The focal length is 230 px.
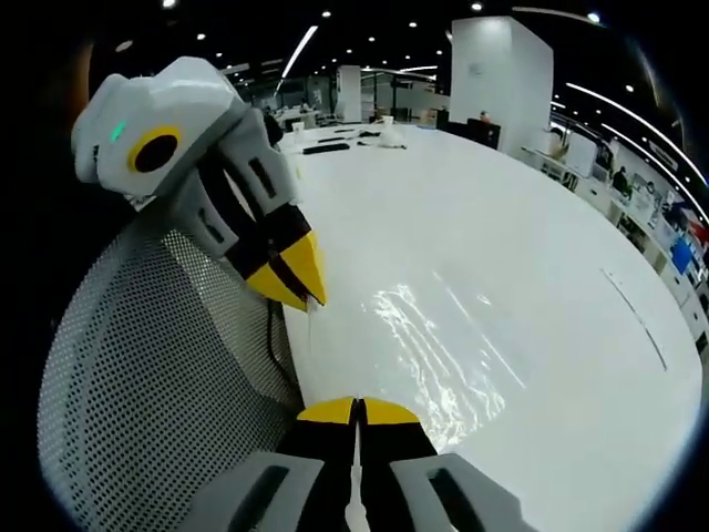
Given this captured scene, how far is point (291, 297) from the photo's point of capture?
15.0cm

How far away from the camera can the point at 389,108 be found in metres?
4.56

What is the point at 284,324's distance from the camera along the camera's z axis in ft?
0.75

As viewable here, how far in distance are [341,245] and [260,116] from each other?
0.729 ft

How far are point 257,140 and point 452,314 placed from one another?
23.0 cm

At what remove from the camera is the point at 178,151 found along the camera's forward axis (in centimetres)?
7.7

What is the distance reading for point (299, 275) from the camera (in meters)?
0.14

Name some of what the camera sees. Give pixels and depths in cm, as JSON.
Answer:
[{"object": "bag", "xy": [433, 355], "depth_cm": 19.8}]

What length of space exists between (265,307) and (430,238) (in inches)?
9.55

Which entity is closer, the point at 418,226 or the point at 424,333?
the point at 424,333

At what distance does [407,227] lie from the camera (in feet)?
1.14

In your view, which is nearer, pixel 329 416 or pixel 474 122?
pixel 329 416

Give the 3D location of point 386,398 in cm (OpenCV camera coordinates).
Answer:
(2.5, 9.3, 17.2)

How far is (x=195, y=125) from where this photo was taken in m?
0.07

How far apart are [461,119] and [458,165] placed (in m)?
2.31

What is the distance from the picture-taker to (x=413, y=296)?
0.817 ft

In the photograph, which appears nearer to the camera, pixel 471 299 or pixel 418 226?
pixel 471 299

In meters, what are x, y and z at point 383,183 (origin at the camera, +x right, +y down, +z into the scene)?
(0.063, -0.221, 0.481)
